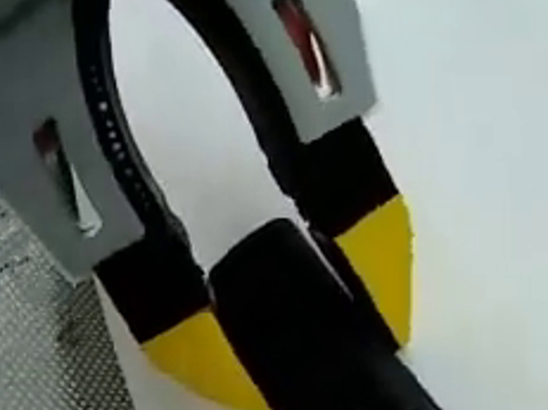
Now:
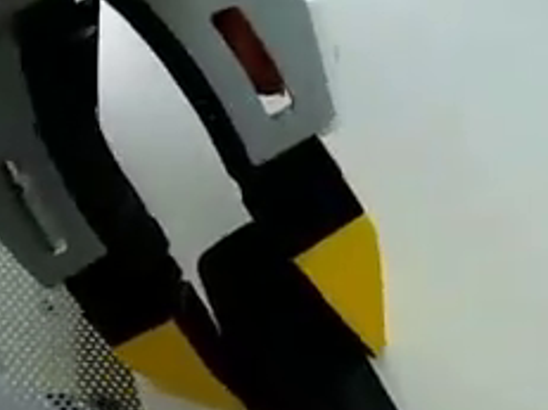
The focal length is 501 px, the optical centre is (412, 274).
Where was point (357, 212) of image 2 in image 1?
[392, 192]
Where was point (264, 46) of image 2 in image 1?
[317, 32]
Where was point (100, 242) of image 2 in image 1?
[139, 222]
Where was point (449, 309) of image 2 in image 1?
[458, 297]
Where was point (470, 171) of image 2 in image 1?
[459, 174]
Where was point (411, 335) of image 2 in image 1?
[425, 325]
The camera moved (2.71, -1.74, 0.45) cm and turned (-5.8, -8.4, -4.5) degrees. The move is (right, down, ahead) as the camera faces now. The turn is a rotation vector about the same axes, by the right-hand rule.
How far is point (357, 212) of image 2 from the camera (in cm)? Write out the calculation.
Same point in image 1: (392, 192)
Lens distortion: small
With the camera's turn undone = (392, 192) rotated by (5.8, 8.4, 4.5) degrees = (475, 140)
Parallax in x = 475 − 357 = 118 px
Pixels from centre = 475 − 412 = 63 px
Depth = (focal length × move right − pixels from centre × move ahead) / parallax = (501 × 2.71 − 63 × 0.45) / 118 = (1357.71 − 28.35) / 118 = 1329.36 / 118 = 11.3 cm
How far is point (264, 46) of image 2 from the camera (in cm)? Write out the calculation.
Same point in image 1: (317, 32)
Lens distortion: too large to triangulate
Depth ≈ 9.0 cm
